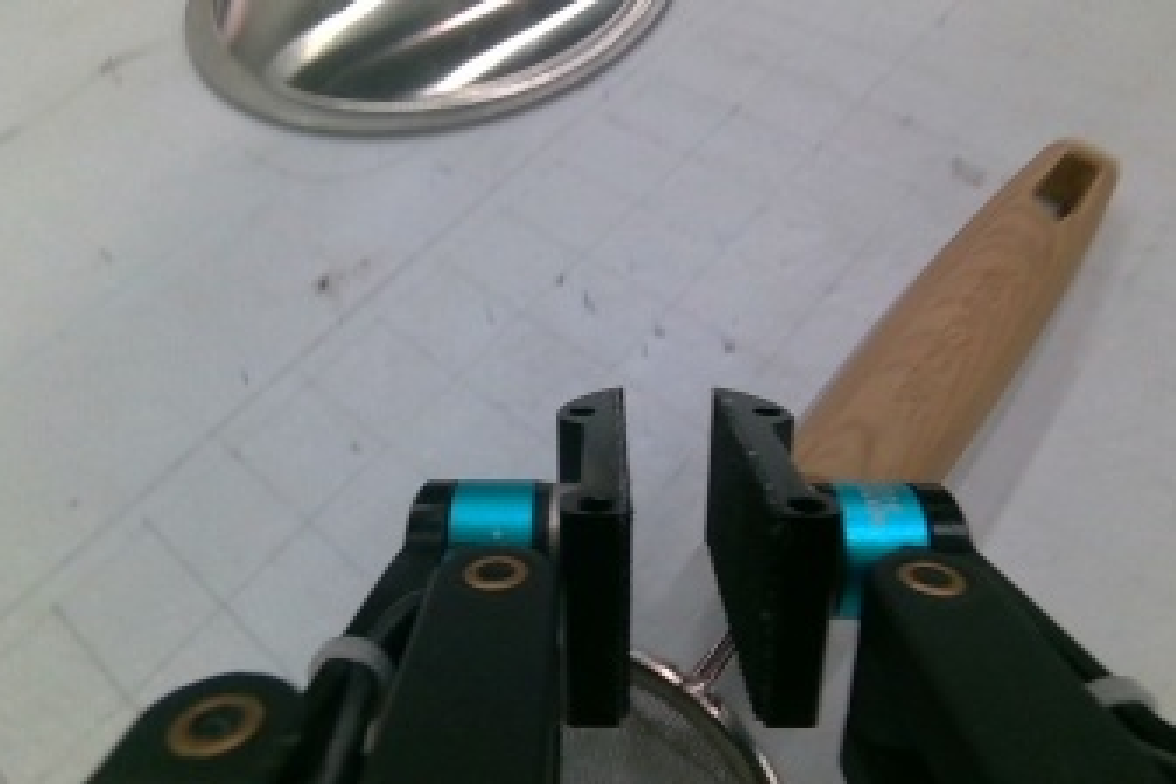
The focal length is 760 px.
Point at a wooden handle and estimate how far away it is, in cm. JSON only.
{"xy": [897, 414], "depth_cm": 11.6}
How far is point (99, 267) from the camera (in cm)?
17.5
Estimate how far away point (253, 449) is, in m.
0.147
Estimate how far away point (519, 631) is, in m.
0.060
